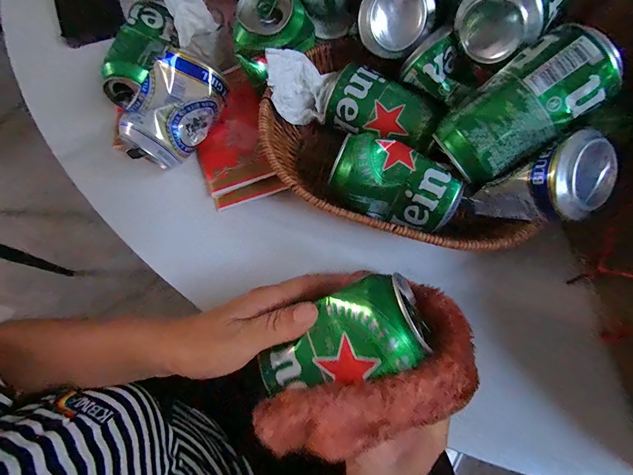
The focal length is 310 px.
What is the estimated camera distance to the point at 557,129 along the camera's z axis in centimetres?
22.4

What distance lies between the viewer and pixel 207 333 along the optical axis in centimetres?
19.9

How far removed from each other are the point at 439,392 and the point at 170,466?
242mm

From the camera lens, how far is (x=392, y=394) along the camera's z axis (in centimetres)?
17.6

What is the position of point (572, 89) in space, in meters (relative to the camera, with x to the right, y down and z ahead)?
(0.169, -0.098, 0.208)

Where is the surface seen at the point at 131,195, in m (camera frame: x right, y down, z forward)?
(-0.200, -0.045, 0.340)

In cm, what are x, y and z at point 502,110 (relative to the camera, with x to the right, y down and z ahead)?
(13.1, -8.9, 22.2)

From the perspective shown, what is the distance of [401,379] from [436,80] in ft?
0.781

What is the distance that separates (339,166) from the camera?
0.883 feet

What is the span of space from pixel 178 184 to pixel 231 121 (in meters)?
0.087

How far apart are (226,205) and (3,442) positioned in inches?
8.80

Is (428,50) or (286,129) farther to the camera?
(286,129)

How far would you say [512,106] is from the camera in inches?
8.60

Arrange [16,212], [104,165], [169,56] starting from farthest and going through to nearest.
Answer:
1. [16,212]
2. [104,165]
3. [169,56]

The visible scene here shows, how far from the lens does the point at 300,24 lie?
28.8 cm

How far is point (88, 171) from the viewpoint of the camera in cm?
33.6

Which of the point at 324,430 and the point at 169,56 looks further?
the point at 169,56

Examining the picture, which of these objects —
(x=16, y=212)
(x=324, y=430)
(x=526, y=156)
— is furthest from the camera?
(x=16, y=212)

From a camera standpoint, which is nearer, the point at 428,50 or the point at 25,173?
the point at 428,50

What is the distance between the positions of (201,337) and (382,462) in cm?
13.8

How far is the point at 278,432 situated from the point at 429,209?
0.199 m

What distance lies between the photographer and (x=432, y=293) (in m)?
0.213

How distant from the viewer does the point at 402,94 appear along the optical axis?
0.935 feet
